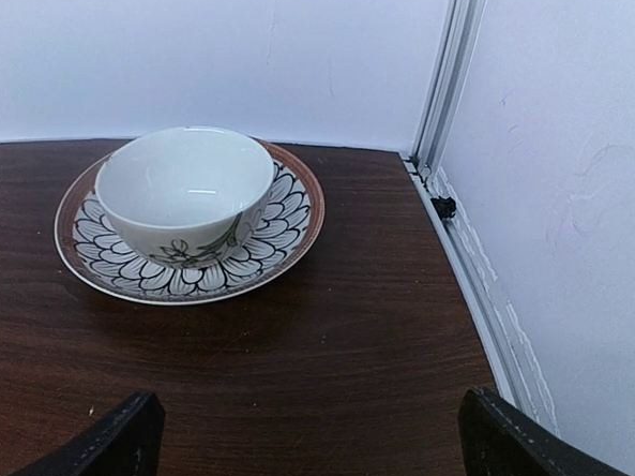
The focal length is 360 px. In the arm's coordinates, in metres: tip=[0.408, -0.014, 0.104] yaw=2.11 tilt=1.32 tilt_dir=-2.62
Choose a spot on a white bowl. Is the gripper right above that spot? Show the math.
White bowl: pixel (183, 192)
Going straight down, the gripper lands: below the image
Error right in the image ≈ -0.090 m
Error up in the image ≈ 0.179 m
Image right, in the arm's axes = (cos(yaw), sin(yaw)) = (cos(2.11), sin(2.11)) = (-0.513, 0.858)
Image up, in the arm's axes = (-sin(yaw), cos(yaw)) = (-0.858, -0.513)
Move = error right × image right + error up × image up = -0.090 × (-0.513, 0.858) + 0.179 × (-0.858, -0.513) = (-0.107, -0.169) m
Target = tip + move = (0.408, -0.014) + (-0.107, -0.169) = (0.301, -0.183) m
Length of the move = √((-0.107)² + (-0.169)²) = 0.200 m
Lined up (within 0.02 m)? 0.200 ≥ 0.02, so no
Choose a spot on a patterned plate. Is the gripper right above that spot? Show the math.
Patterned plate: pixel (90, 247)
Going straight down, the gripper lands: below the image
Error right in the image ≈ -0.152 m
Error up in the image ≈ 0.131 m
Image right, in the arm's axes = (cos(yaw), sin(yaw)) = (cos(2.11), sin(2.11)) = (-0.513, 0.858)
Image up, in the arm's axes = (-sin(yaw), cos(yaw)) = (-0.858, -0.513)
Move = error right × image right + error up × image up = -0.152 × (-0.513, 0.858) + 0.131 × (-0.858, -0.513) = (-0.034, -0.198) m
Target = tip + move = (0.408, -0.014) + (-0.034, -0.198) = (0.374, -0.212) m
Length of the move = √((-0.034)² + (-0.198)²) = 0.201 m
Lined up (within 0.02 m)? 0.201 ≥ 0.02, so no
